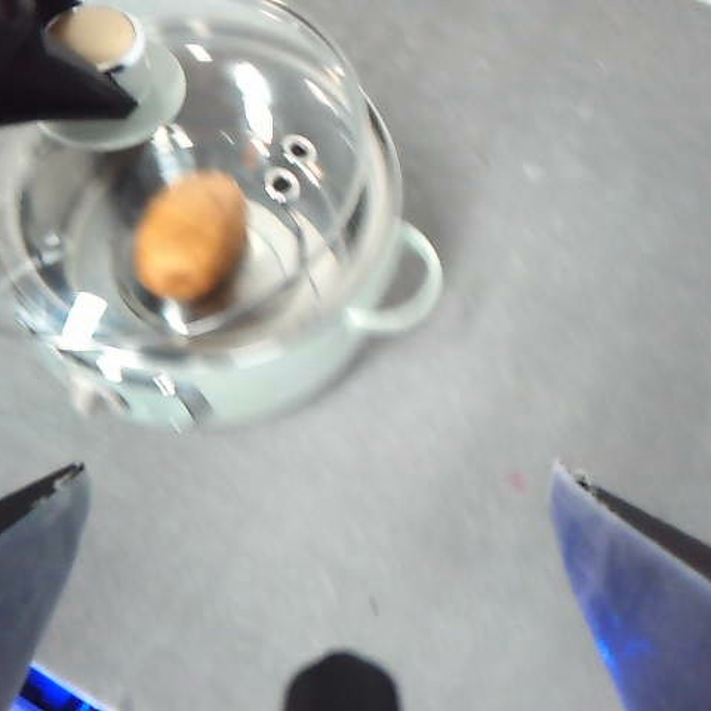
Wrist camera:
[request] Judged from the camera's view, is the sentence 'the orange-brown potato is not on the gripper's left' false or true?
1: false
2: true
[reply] 1
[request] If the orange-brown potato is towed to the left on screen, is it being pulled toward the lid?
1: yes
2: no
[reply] 2
